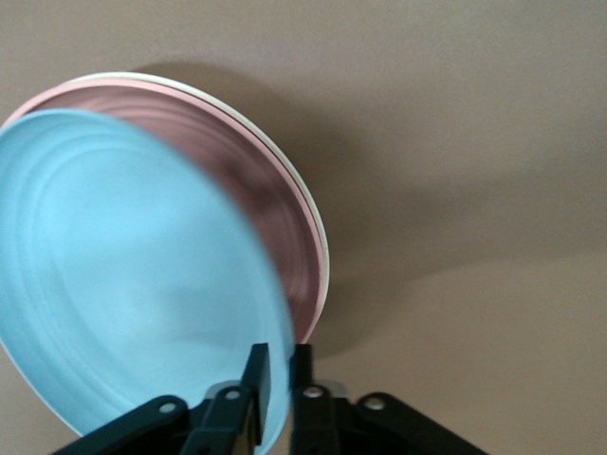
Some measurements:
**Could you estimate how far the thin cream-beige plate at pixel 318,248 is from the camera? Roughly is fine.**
Approximately 18 cm

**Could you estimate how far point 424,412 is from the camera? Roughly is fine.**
Approximately 26 cm

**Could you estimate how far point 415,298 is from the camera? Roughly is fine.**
Approximately 22 cm

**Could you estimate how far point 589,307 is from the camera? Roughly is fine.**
Approximately 21 cm

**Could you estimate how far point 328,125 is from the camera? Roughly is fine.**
Approximately 19 cm

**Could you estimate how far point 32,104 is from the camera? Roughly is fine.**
Approximately 17 cm

